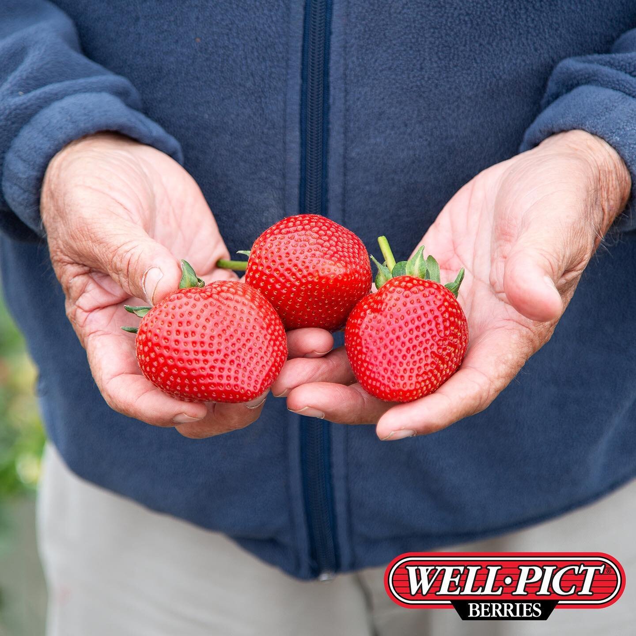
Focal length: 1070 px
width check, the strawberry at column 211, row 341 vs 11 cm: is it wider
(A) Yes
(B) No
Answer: B
